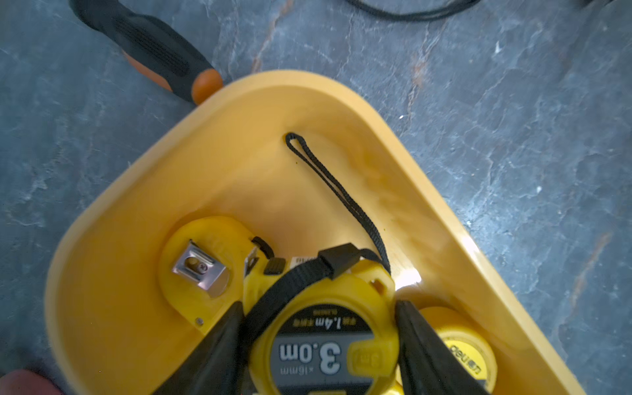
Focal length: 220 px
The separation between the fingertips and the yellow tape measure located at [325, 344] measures 2 cm.
